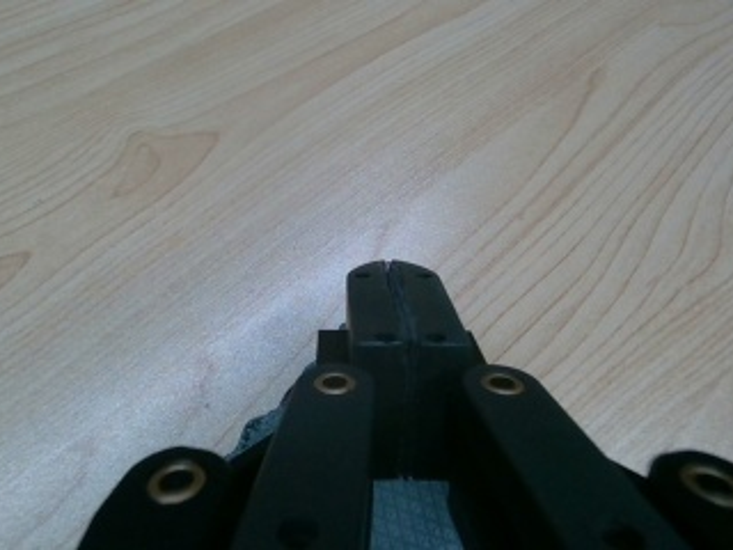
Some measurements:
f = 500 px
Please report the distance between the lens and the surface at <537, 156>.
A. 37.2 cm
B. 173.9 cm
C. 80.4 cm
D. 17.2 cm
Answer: D. 17.2 cm
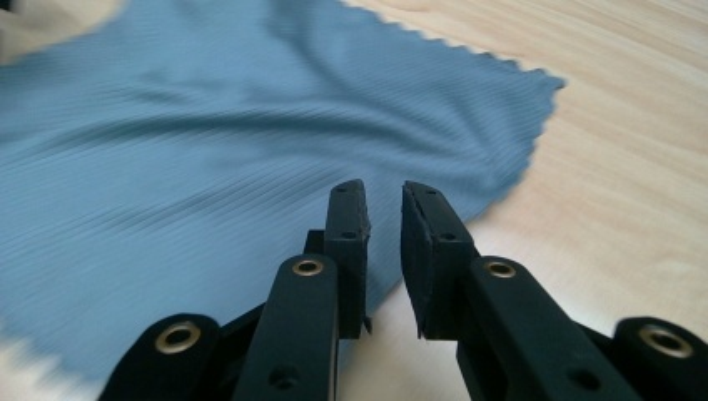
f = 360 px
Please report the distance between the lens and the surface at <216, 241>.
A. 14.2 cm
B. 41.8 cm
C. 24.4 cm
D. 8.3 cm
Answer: A. 14.2 cm
